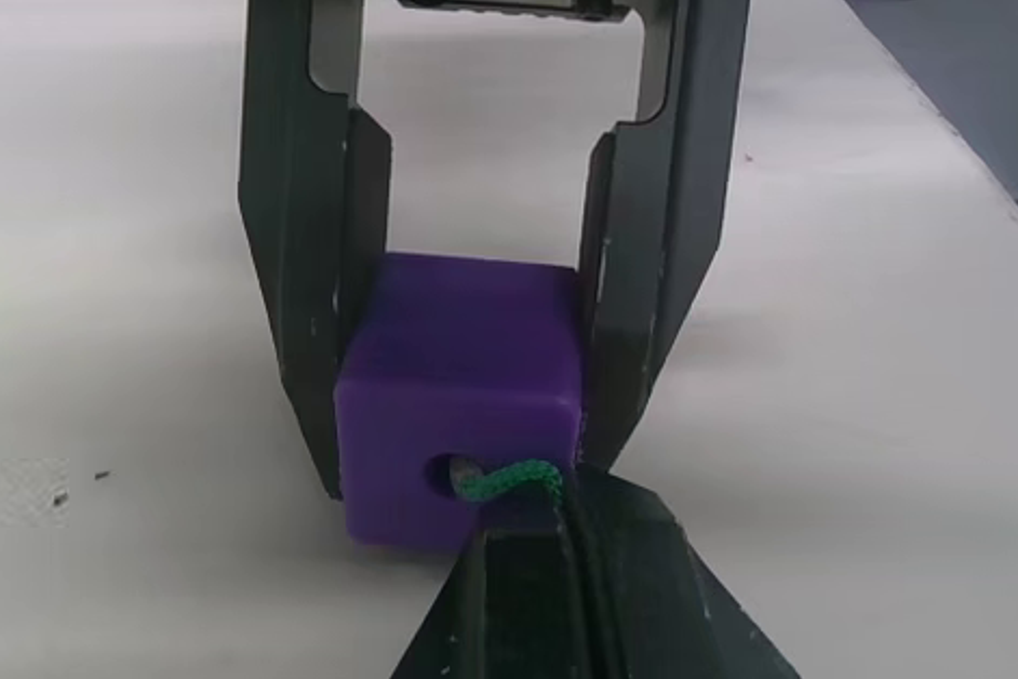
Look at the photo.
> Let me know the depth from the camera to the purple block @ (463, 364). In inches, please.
Close to 3.8 inches.
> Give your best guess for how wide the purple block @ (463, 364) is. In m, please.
Around 0.027 metres across.
